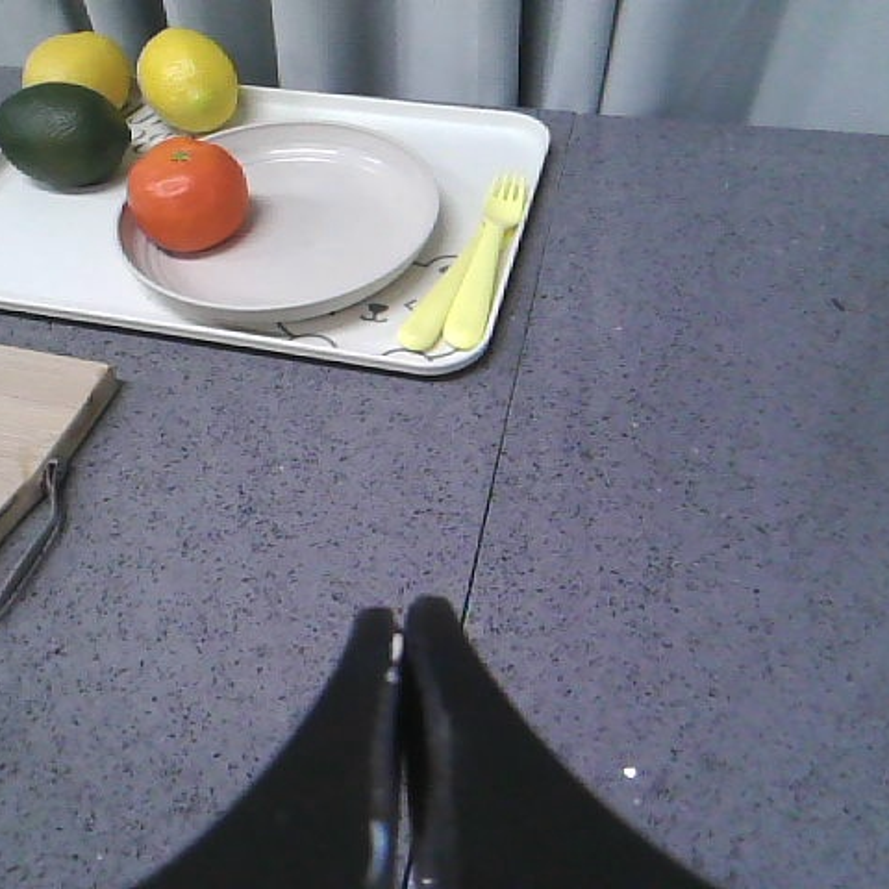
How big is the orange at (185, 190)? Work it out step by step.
Actual size ≈ 6.8 cm
Edge pixels: (147, 152), (231, 236)
Size in the image = √((231 - 147)² + (236 - 152)²) = 119 px
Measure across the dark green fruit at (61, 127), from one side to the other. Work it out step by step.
Actual size ≈ 6.6 cm
Edge pixels: (36, 179), (81, 88)
Size in the image = √((81 - 36)² + (179 - 88)²) = 102 px
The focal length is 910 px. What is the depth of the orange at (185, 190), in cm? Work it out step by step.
Depth = focal length × actual size / size in the image = 910 × 6.8 / 119 = 52.0 cm
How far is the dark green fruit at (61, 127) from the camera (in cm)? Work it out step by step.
Depth = focal length × actual size / size in the image = 910 × 6.6 / 102 = 58.9 cm
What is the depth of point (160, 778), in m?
0.351
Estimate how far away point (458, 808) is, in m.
0.071
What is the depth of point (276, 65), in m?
0.732
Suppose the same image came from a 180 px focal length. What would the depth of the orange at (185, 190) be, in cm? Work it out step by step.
Depth = focal length × actual size / size in the image = 180 × 6.8 / 119 = 10.3 cm
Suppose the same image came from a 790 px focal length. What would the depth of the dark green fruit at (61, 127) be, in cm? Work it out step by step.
Depth = focal length × actual size / size in the image = 790 × 6.6 / 102 = 51.1 cm
